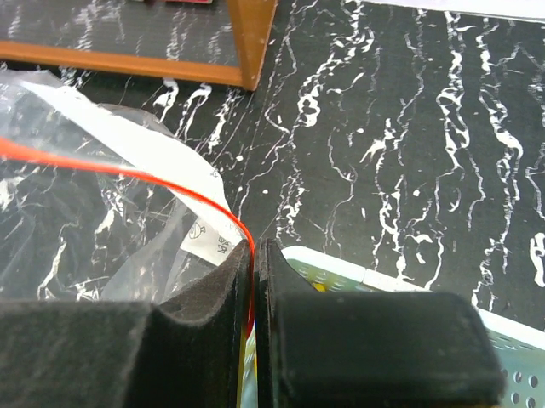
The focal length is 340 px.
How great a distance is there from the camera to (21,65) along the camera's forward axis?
1.383ft

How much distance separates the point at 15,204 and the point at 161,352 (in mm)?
418

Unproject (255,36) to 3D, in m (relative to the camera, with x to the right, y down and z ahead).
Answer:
(-0.019, -0.179, 0.349)

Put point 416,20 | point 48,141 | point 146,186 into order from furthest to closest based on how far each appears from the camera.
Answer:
point 416,20, point 48,141, point 146,186

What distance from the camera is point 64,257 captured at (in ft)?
1.11

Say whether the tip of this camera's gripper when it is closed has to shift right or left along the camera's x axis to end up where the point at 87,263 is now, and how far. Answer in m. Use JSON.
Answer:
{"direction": "left", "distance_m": 0.179}

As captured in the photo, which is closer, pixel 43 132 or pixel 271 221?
pixel 271 221

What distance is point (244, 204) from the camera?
1.138ft

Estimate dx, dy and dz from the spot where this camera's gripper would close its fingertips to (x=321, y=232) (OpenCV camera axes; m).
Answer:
(0.056, 0.008, 0.184)

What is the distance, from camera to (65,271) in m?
0.33

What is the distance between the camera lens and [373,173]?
1.153 ft

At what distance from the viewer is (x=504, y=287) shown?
1.010 ft

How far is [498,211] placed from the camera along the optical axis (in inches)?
13.06

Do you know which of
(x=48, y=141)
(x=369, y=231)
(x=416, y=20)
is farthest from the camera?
(x=416, y=20)

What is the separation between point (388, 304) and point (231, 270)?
2.88 inches

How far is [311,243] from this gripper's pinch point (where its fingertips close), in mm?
188

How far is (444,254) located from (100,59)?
17.11 inches

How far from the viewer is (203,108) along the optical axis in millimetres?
388

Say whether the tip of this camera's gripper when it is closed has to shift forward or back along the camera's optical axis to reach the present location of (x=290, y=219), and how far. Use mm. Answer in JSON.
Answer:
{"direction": "forward", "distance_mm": 190}

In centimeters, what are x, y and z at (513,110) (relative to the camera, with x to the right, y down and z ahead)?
(26.8, -10.7, 36.8)

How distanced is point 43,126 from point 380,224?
399mm

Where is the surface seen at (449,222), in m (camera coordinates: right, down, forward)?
(0.175, 0.015, 0.331)

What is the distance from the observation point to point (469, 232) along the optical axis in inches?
12.85

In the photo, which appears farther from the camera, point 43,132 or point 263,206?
point 43,132

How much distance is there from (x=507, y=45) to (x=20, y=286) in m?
0.60

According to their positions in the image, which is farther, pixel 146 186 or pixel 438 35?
pixel 438 35
